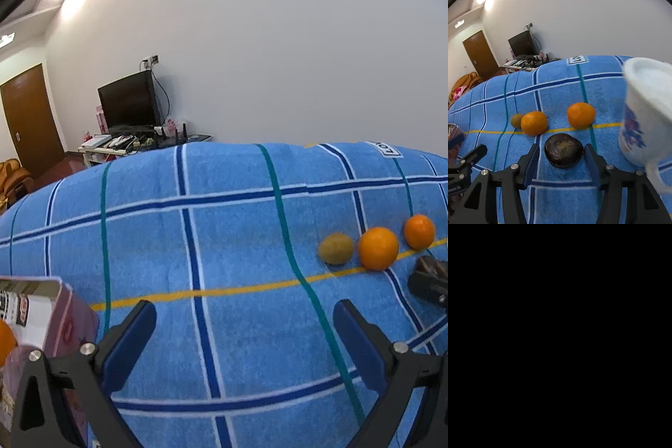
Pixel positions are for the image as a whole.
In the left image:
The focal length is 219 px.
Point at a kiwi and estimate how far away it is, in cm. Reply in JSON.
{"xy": [336, 248], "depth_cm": 16.1}
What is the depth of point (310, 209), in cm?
18.2
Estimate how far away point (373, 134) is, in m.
0.845
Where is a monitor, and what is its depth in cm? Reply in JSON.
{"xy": [129, 104], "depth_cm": 127.8}
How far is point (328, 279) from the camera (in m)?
0.161
